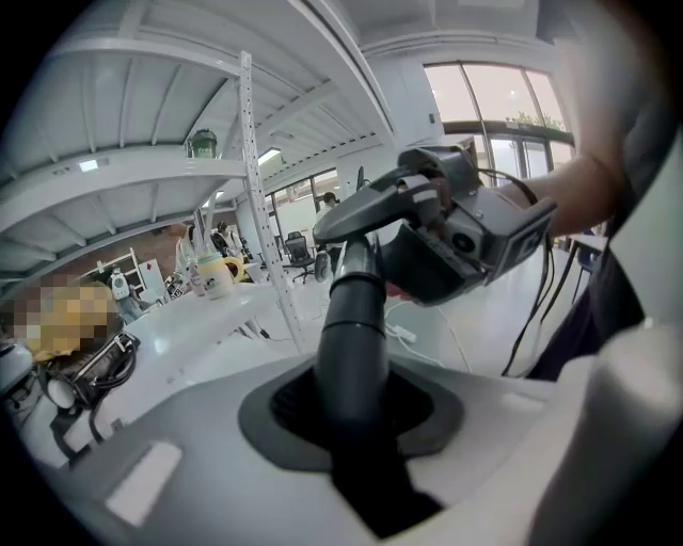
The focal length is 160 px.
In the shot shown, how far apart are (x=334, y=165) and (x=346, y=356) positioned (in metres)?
4.276

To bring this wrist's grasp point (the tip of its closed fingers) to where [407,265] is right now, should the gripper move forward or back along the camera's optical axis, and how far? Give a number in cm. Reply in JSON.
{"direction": "forward", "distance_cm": 3.1}

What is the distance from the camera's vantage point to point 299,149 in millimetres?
2973

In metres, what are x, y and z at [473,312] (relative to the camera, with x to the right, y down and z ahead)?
(1.173, 0.376, 1.241)

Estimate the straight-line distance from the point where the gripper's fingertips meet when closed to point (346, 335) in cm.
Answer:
3.7

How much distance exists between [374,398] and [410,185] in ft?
0.460

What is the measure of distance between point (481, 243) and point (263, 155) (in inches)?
126.95

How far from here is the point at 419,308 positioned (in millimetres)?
1473

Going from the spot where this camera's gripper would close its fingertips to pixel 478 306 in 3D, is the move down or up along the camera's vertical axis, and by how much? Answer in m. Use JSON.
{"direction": "down", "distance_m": 0.284}

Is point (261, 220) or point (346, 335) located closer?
point (346, 335)

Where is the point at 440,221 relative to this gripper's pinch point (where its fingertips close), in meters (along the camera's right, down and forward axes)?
(0.068, -0.095, 0.006)

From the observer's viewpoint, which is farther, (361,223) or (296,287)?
(296,287)

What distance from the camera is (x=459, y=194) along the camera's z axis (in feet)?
0.313

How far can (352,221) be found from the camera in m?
0.121

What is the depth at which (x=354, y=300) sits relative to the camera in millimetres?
94

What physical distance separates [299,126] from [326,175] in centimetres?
174.7

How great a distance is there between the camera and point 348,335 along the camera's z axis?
80 millimetres

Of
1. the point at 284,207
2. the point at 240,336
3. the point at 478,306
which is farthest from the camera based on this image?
the point at 284,207

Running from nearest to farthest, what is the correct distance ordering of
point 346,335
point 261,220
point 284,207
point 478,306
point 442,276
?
point 346,335 < point 442,276 < point 261,220 < point 478,306 < point 284,207

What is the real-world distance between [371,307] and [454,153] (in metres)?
0.131

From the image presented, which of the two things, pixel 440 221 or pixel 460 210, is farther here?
pixel 440 221

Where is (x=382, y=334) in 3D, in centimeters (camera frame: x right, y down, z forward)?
(2.1, 3.5, 8.7)

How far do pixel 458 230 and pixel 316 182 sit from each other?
4694 mm

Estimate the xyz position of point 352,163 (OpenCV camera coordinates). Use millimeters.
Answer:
(136, -2469, 3221)

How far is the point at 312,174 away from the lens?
3825 millimetres

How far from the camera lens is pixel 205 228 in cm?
67.1

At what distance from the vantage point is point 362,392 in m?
0.063
